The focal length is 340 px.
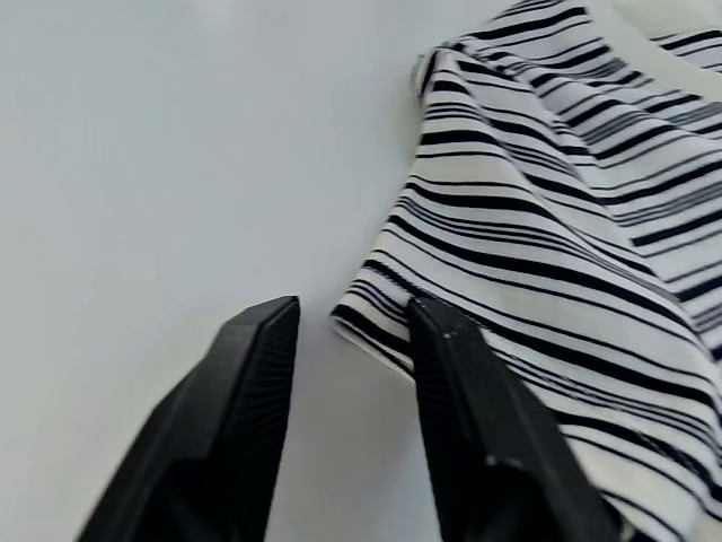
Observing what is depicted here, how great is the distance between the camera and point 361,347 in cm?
10.4

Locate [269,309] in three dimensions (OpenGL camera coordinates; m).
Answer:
(-0.023, -0.004, -0.081)

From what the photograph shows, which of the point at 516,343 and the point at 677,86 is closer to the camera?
the point at 516,343

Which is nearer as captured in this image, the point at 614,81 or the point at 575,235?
the point at 575,235

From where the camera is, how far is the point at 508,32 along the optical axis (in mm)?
157

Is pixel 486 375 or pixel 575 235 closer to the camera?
pixel 486 375

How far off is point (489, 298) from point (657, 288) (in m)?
0.052

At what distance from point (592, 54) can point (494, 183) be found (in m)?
0.102

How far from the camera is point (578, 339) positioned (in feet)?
0.315

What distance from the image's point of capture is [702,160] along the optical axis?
124 millimetres

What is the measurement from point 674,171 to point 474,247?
8.8 cm

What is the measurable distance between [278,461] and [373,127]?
0.405 ft

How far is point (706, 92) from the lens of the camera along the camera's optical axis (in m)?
0.145

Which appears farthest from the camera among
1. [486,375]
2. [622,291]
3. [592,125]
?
[592,125]

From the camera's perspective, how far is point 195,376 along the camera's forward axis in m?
0.062

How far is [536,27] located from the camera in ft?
0.512

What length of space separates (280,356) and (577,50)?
184mm

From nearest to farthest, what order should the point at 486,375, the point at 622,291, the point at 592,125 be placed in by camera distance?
the point at 486,375 < the point at 622,291 < the point at 592,125

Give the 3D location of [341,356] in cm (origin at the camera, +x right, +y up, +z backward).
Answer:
(-0.7, -1.9, -10.1)

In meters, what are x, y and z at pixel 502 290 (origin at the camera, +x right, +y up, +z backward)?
(0.043, 0.000, -0.105)

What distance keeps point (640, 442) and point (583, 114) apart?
0.122 metres

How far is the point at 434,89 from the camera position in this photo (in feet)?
0.418

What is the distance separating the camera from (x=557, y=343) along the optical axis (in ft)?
0.320
